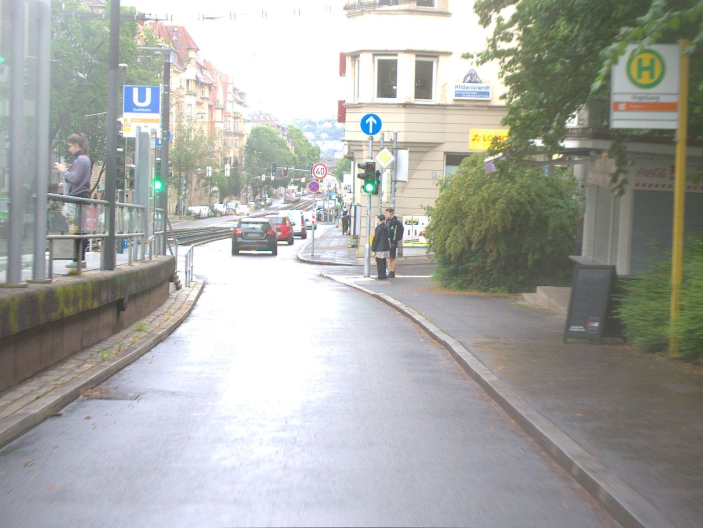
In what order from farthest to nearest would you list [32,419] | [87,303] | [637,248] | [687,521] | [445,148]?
[445,148] → [637,248] → [87,303] → [32,419] → [687,521]

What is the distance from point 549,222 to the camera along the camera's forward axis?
107 ft

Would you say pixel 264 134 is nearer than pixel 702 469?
No

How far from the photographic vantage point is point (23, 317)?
12.6 metres

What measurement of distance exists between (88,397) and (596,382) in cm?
479

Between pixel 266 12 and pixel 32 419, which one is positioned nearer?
pixel 32 419

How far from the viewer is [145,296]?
21.5 metres

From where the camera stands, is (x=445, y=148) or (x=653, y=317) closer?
(x=653, y=317)

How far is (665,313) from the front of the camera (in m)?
17.2

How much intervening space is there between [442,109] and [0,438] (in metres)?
42.1

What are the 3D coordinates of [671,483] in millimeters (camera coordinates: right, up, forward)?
(1823, -1243, 8600)

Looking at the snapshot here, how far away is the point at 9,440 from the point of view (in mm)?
10212

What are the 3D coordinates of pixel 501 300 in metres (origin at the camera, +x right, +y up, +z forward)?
(2.97, -0.72, 29.78)

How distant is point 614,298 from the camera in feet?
64.1

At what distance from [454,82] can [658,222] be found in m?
30.6

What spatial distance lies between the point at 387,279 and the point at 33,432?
89.6ft

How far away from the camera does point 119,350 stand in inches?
640

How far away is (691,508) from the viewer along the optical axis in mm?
7710

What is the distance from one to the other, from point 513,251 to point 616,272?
1247cm

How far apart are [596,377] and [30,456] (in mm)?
6527

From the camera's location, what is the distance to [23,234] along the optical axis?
45.2ft

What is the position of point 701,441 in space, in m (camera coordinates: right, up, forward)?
(2.43, -1.22, 10.46)

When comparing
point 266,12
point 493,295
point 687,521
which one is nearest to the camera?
point 687,521
